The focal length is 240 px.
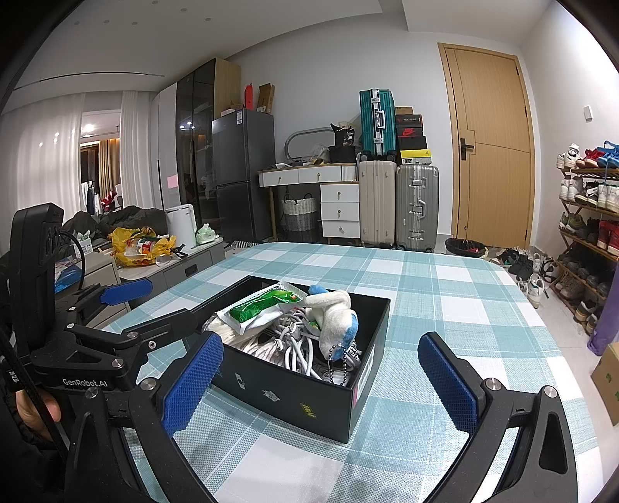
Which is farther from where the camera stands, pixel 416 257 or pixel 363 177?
pixel 363 177

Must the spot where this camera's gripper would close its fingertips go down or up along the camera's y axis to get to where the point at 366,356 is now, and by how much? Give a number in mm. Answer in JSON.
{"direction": "down", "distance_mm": 26}

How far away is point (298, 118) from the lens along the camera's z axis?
2.319m

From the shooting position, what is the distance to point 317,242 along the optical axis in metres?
2.446

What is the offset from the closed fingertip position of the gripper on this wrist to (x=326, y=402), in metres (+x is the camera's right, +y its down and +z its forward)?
(0.003, 0.055, 0.015)

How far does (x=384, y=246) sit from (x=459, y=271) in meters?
1.660

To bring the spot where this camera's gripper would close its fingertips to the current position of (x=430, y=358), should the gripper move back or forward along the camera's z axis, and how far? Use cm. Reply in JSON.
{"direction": "back", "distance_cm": 4.2}

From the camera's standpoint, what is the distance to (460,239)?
4.275 feet

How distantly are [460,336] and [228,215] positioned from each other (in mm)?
2769

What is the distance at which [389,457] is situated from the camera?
0.140m

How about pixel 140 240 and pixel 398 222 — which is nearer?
pixel 140 240

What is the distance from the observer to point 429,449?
139 mm

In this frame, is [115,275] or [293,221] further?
[293,221]

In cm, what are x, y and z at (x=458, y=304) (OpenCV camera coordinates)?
(23.3, 6.1, 35.0)

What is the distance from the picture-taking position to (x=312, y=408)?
15.4 centimetres

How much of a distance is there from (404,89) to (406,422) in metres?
2.619

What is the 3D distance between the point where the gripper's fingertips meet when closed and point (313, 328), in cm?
7.5

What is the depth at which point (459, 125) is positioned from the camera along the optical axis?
167.7 cm

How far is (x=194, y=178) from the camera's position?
2818mm

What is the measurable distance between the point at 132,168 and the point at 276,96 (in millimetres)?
2517

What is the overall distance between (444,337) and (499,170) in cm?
237.7

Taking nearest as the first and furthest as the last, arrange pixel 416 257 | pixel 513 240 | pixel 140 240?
pixel 416 257
pixel 140 240
pixel 513 240

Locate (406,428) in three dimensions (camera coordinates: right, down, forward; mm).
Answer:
(76, 142, 165)

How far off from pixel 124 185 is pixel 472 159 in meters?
4.681

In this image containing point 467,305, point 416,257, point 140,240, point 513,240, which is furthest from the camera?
point 513,240

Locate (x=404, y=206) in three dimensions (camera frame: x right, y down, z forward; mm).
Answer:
(714, -531, 1886)

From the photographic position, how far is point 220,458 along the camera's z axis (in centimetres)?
13.7
